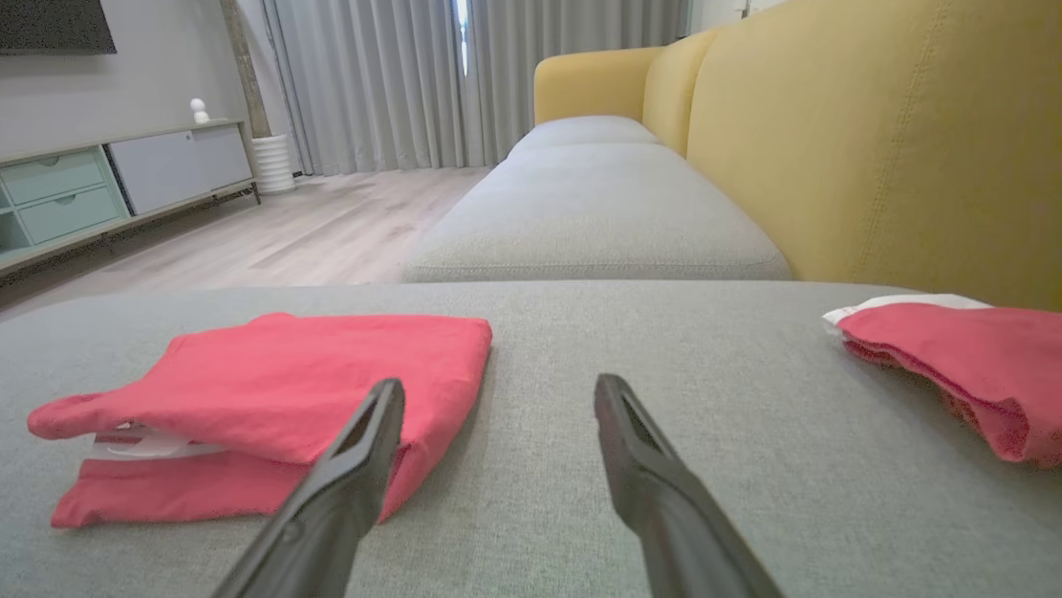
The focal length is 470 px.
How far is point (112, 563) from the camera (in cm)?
21.1
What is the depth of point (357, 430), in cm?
9.4
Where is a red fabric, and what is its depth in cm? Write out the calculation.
Position in the image: (256, 386)
Edge pixels: (28, 424), (467, 413)
Apparent span = √((467 - 28)² + (424 - 413)²) = 439 px
True span ≈ 21.9 cm
Distance = focal length × true span / apparent span = 470 × 21.9 / 439 = 23.4 cm
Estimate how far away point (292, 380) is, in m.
0.25
